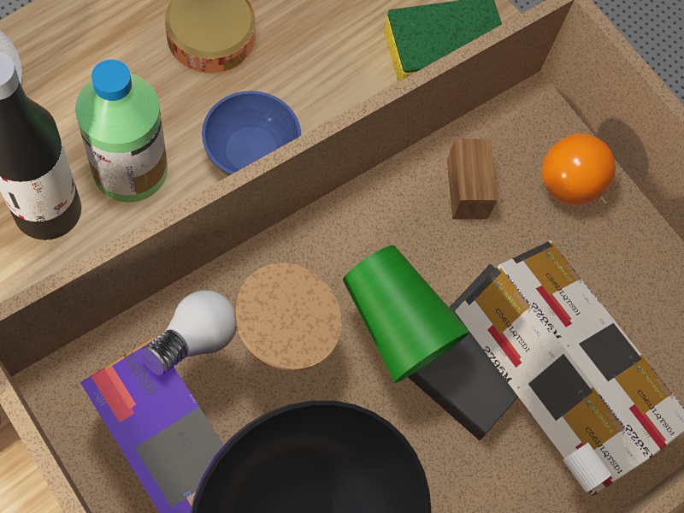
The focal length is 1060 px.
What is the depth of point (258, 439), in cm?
75.7
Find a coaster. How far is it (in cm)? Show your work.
Position in the image: (287, 316)
Edge pixels: (248, 277), (326, 356)
Size in the image = √((326 - 248)² + (356 - 277)²) = 111 px
Real size ≈ 8.7 cm
Depth = focal length × real size / size in the image = 1060 × 8.7 / 111 = 83.1 cm
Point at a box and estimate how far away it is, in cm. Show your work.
Position in the image: (156, 428)
Edge pixels: (124, 454), (199, 407)
Size in the image = √((199 - 124)² + (454 - 407)²) = 89 px
Real size ≈ 6.4 cm
Depth = focal length × real size / size in the image = 1060 × 6.4 / 89 = 76.2 cm
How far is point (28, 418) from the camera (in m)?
0.76
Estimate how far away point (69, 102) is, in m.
0.99
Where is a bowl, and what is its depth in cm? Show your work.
Position in the image: (247, 129)
Edge pixels: (205, 148), (285, 103)
Size in the image = √((285 - 205)² + (148 - 103)²) = 92 px
Real size ≈ 8.4 cm
Depth = focal length × real size / size in the image = 1060 × 8.4 / 92 = 96.8 cm
